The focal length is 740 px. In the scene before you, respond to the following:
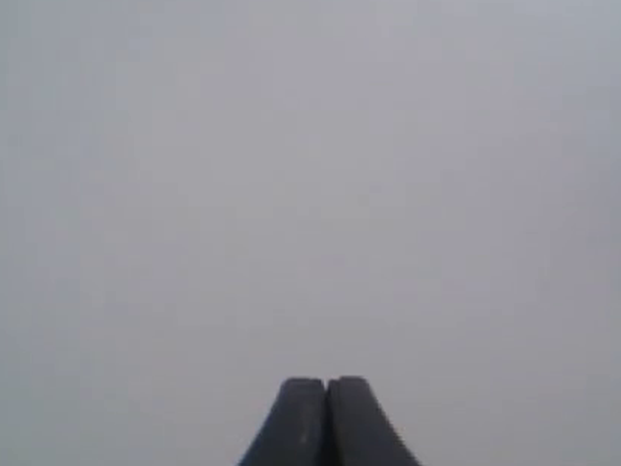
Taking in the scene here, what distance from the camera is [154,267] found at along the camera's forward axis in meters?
0.52

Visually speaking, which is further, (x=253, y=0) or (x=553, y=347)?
(x=553, y=347)

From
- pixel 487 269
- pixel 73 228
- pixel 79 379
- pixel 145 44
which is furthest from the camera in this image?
pixel 487 269

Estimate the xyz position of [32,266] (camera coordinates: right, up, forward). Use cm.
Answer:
(-19.0, -2.3, 51.2)

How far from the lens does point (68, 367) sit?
537mm

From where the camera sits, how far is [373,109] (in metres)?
0.51

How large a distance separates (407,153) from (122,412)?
28.1 cm

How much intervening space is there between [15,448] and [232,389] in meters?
0.16

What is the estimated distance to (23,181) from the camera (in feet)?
1.60

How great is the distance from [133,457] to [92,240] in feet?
0.57

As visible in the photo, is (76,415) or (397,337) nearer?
(76,415)

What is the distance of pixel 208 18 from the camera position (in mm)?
464

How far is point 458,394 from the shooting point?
60.6 cm

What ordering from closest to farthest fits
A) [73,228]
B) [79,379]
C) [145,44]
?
[145,44]
[73,228]
[79,379]

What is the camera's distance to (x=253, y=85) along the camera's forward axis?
487mm

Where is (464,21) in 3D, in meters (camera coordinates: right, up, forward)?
(0.104, 0.142, 0.498)

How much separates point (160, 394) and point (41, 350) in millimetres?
90

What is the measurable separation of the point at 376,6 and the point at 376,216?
0.479 ft

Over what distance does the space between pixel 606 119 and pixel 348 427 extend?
0.51m

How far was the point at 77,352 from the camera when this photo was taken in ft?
1.75

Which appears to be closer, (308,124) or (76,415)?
(308,124)

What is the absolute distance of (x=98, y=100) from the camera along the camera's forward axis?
47.2 centimetres

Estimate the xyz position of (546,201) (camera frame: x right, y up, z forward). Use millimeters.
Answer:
(183, 25, 576)
